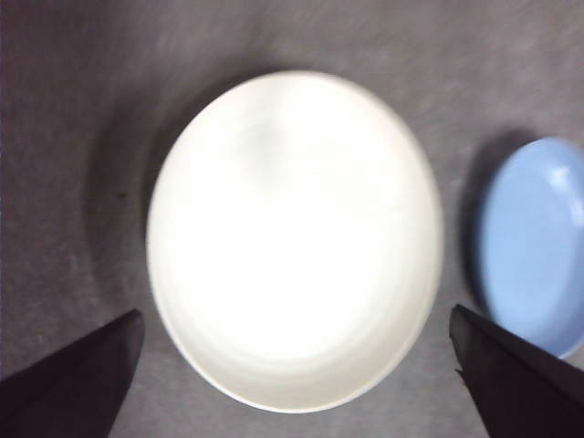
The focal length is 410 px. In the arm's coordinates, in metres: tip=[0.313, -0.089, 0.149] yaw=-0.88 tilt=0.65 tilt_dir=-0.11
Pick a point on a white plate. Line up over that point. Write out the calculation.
White plate: at (294, 241)
Spot straight below the gripper: (190, 287)
Offset right in the image ≈ 0.069 m
Offset up in the image ≈ 0.026 m
Image right, in the arm's axes = (cos(yaw), sin(yaw)) = (cos(-0.88), sin(-0.88)) = (0.637, -0.771)
Image up, in the arm's axes = (-sin(yaw), cos(yaw)) = (0.771, 0.637)
Move = offset right × image right + offset up × image up = 0.069 × (0.637, -0.771) + 0.026 × (0.771, 0.637) = (0.064, -0.037) m
Goal = tip + move = (0.313, -0.089) + (0.064, -0.037) = (0.377, -0.126) m
Length of the move = √(0.064² + (-0.037)²) = 0.074 m
Lined up to begin with (within 0.02 m)? 0.074 ≥ 0.02, so no
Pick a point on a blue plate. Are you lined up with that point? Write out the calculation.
Blue plate: at (537, 245)
Spot straight below the gripper: (190, 287)
Offset right in the image ≈ 0.324 m
Offset up in the image ≈ 0.024 m
Image right, in the arm's axes = (cos(yaw), sin(yaw)) = (cos(-0.88), sin(-0.88)) = (0.637, -0.771)
Image up, in the arm's axes = (-sin(yaw), cos(yaw)) = (0.771, 0.637)
Move = offset right × image right + offset up × image up = 0.324 × (0.637, -0.771) + 0.024 × (0.771, 0.637) = (0.225, -0.235) m
Goal = tip + move = (0.313, -0.089) + (0.225, -0.235) = (0.538, -0.324) m
Length of the move = √(0.225² + (-0.235)²) = 0.325 m
Lined up (within 0.02 m)? 0.325 ≥ 0.02, so no
